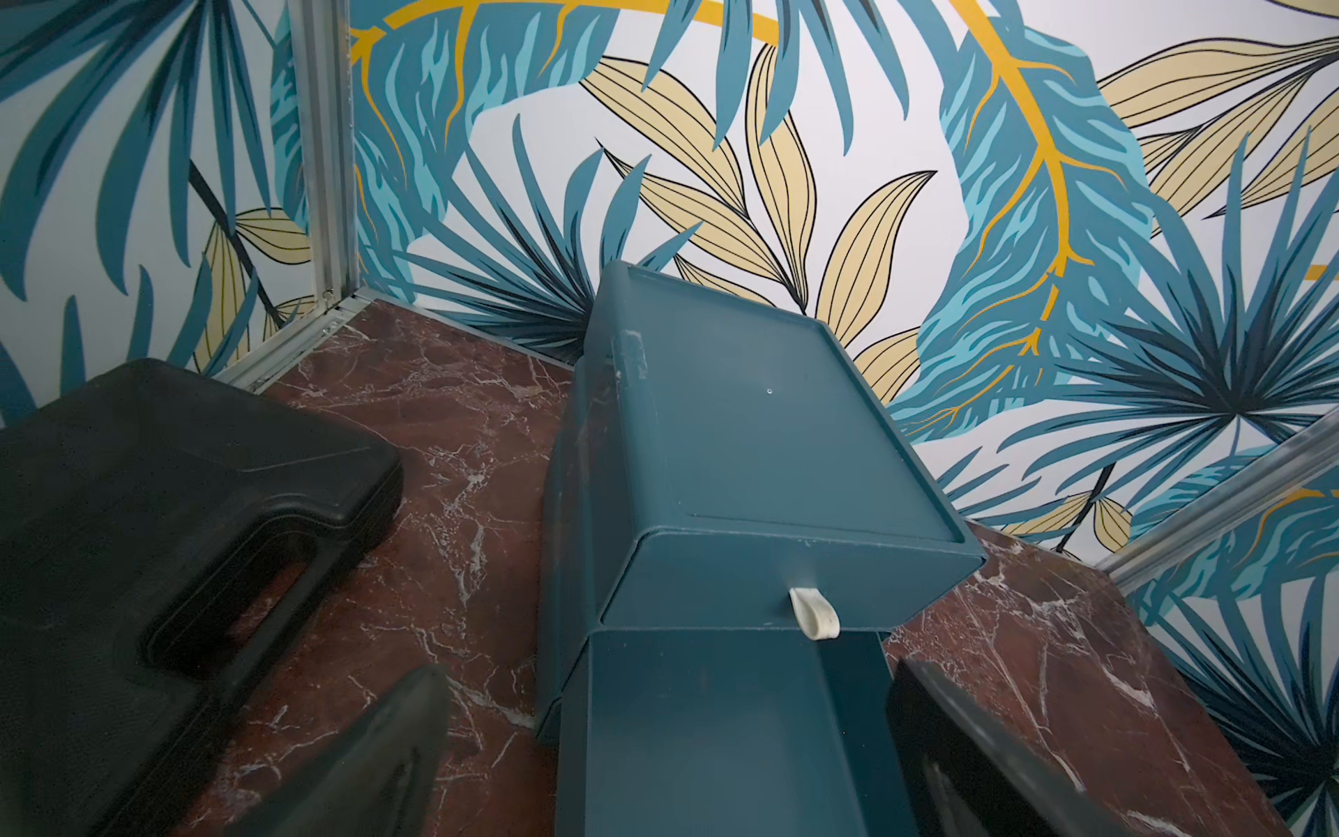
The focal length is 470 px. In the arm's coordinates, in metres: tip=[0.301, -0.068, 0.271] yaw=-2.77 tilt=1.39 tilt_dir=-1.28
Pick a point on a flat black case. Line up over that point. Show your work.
Flat black case: pixel (144, 508)
Where the gripper would land: below the picture
Error right in the picture ≈ -0.225 m
Error up in the picture ≈ 0.130 m
Picture right, in the arm's axes = (cos(yaw), sin(yaw)) = (cos(-2.77), sin(-2.77)) = (-0.932, -0.363)
Picture up, in the arm's axes = (-sin(yaw), cos(yaw)) = (0.363, -0.932)
Move = error right * picture right + error up * picture up = -0.225 * (-0.932, -0.363) + 0.130 * (0.363, -0.932) = (0.257, -0.039) m
New position = tip + move = (0.301, -0.068) + (0.257, -0.039) = (0.558, -0.107) m
Length of the move = sqrt(0.257^2 + (-0.039)^2) = 0.260 m
Lined up before moving (within 0.02 m)? 0.260 >= 0.02, so no
